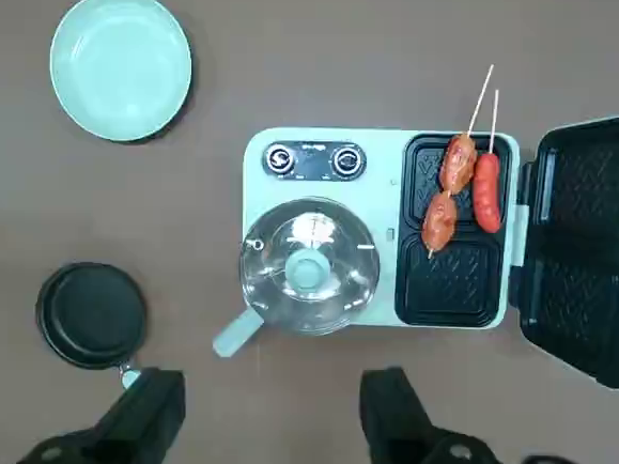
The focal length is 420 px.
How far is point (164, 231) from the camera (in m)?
0.608
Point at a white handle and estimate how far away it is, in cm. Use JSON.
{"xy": [238, 333], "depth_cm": 50.1}
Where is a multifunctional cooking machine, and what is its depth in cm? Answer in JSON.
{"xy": [384, 147], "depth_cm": 52.6}
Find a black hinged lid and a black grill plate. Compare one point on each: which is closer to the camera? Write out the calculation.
Black hinged lid: pixel (582, 252), depth ≈ 43.1 cm
Black grill plate: pixel (453, 284), depth ≈ 54.7 cm
Compare the depths: 43.1 < 54.7
Closer to the camera: black hinged lid
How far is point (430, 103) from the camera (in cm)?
56.7
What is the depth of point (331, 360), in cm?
61.8
